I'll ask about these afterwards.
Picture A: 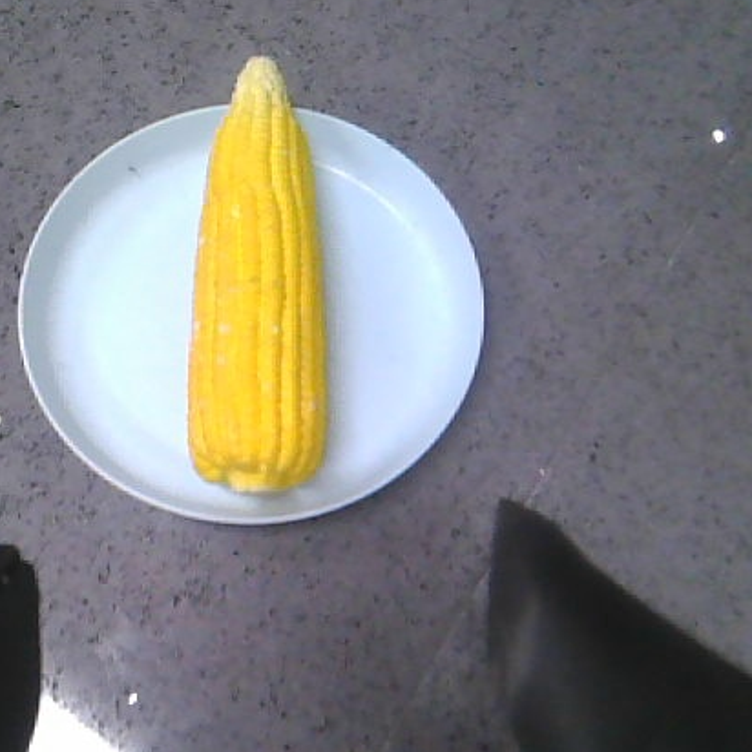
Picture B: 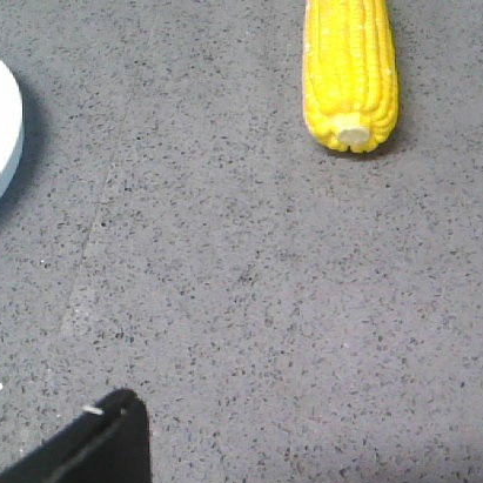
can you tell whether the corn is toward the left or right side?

right

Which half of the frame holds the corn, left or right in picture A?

left

